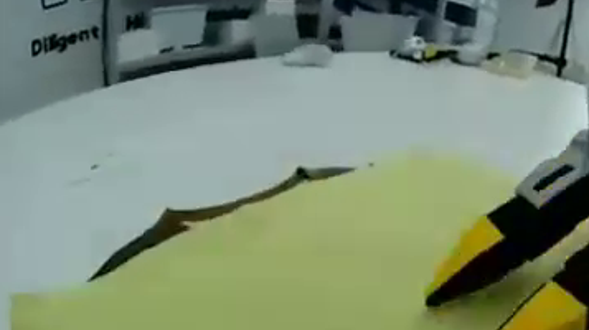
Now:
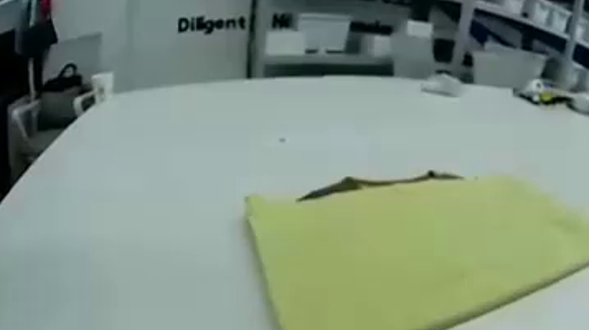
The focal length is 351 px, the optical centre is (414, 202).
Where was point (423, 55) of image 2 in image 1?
[285, 33]
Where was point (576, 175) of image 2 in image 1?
[499, 137]
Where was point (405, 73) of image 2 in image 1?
[266, 54]
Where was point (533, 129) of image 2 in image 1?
[419, 90]
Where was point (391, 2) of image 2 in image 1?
out of view
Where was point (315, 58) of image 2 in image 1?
[171, 57]
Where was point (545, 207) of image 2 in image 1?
[487, 195]
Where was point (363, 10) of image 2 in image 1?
out of view
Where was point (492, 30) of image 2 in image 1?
out of view
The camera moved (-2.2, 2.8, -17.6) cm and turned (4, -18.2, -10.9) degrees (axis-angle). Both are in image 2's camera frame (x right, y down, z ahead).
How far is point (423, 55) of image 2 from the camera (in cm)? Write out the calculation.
Same point in image 1: (285, 33)
Lens distortion: too large to triangulate
Depth ≈ 234.4 cm
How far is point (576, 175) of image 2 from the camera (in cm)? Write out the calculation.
Same point in image 1: (499, 137)
Lens distortion: too large to triangulate
Depth ≈ 60.0 cm
